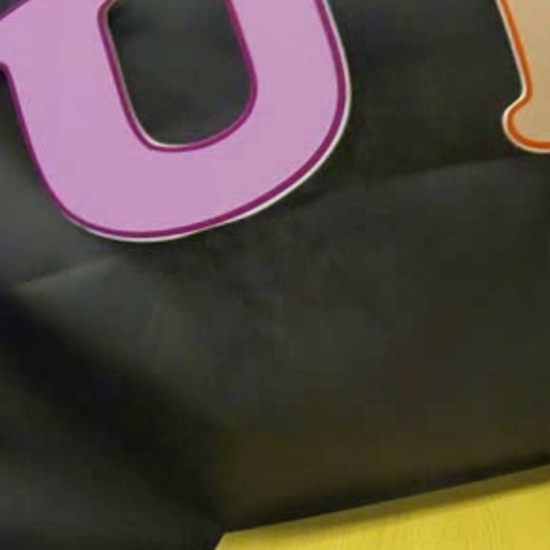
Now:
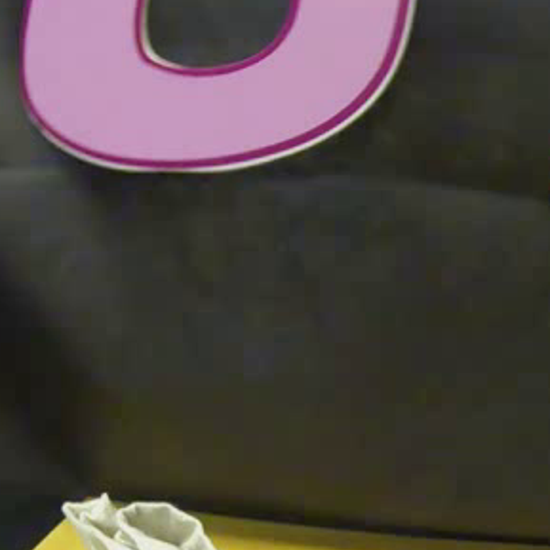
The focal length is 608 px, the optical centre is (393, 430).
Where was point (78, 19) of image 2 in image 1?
[76, 131]
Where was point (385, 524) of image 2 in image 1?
[492, 468]
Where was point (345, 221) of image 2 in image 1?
[360, 225]
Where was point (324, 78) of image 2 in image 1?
[300, 120]
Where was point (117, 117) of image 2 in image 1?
[146, 199]
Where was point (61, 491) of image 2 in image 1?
[203, 534]
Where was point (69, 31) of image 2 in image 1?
[72, 142]
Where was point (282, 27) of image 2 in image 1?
[250, 90]
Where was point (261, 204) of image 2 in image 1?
[290, 232]
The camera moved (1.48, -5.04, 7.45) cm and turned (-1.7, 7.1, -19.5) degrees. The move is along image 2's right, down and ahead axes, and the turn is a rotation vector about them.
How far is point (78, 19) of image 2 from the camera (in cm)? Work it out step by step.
Same point in image 1: (76, 131)
Lens distortion: too large to triangulate
Depth ≈ 27.0 cm
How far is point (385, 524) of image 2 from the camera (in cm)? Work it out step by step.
Same point in image 1: (492, 468)
Lens distortion: too large to triangulate
Depth ≈ 52.9 cm
